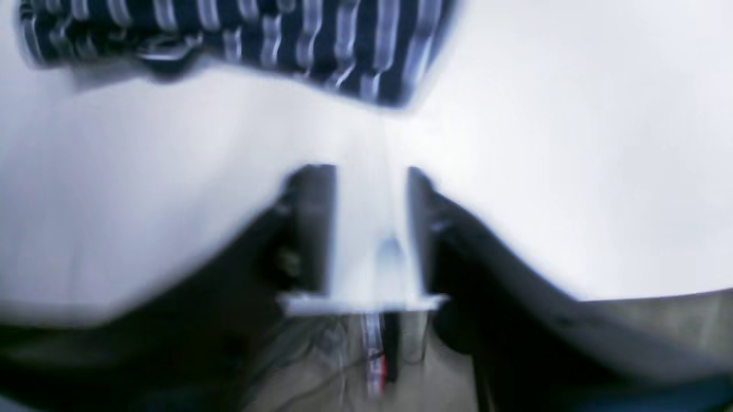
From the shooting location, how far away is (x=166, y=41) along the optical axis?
18.6 cm

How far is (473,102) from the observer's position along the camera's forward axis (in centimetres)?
18.5

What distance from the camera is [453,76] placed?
0.186 meters

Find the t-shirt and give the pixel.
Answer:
[240,40]
